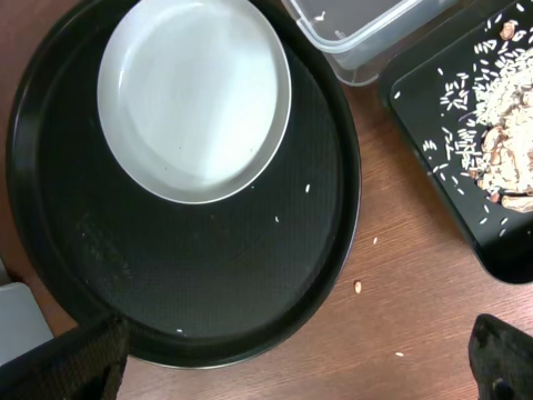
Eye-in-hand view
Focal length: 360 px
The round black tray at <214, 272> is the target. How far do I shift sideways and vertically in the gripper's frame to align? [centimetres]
Aligning the claw with the round black tray at <214, 272> in the tool frame takes 8.0 cm left and 13.8 cm down.
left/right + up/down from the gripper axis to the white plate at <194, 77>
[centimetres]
The alignment correction needed for the white plate at <194, 77> in the gripper's own frame is 9.4 cm left and 3.6 cm up.
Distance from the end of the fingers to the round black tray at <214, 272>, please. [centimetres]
The round black tray at <214, 272> is 26.7 cm away.
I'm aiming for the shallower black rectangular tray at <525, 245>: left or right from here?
Right, that's it.
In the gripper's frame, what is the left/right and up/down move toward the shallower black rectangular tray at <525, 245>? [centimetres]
In the tool frame, pointing the fingers straight at the shallower black rectangular tray at <525, 245> calls for a shift of 17.8 cm right and 7.8 cm down.
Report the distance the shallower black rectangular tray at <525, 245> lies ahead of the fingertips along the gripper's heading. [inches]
6.7 in more.
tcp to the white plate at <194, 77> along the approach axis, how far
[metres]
Something like 0.270 m.
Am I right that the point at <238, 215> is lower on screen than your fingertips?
No.
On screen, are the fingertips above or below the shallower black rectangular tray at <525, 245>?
The fingertips appear below the shallower black rectangular tray at <525, 245> in the camera image.
